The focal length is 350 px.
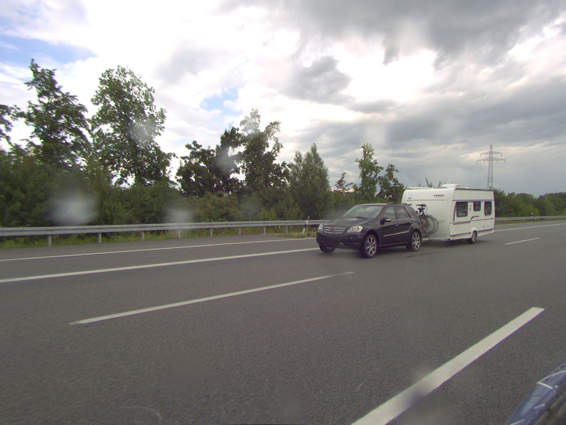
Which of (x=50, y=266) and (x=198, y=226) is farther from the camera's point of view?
(x=198, y=226)

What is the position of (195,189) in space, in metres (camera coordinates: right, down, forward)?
(-7.04, -1.80, 27.92)

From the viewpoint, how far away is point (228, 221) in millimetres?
23322

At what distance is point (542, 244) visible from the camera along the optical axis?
15.6 meters

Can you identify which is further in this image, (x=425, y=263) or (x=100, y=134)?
(x=100, y=134)

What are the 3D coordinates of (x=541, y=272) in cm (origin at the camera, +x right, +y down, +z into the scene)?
(610, 137, 862)

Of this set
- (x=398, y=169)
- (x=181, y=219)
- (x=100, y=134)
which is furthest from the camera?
(x=398, y=169)

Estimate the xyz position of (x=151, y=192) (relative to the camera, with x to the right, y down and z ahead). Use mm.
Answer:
(-9540, -1405, 25106)

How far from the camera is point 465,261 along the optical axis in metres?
10.3

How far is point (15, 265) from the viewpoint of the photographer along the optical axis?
8786mm

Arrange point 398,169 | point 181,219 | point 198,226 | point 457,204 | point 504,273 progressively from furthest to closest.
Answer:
point 398,169
point 181,219
point 198,226
point 457,204
point 504,273

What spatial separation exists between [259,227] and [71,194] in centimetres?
1182

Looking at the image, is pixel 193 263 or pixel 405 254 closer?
pixel 193 263

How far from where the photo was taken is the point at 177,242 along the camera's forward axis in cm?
1552

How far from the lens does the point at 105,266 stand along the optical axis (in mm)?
8754

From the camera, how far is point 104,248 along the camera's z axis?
13.0 m

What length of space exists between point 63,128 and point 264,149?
19986 millimetres

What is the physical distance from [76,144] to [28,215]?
9488mm

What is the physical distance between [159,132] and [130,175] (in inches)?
216

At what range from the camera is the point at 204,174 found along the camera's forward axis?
28.0 m

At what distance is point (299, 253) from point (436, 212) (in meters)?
6.95

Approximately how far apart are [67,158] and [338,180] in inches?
1488

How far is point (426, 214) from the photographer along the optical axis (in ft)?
50.1
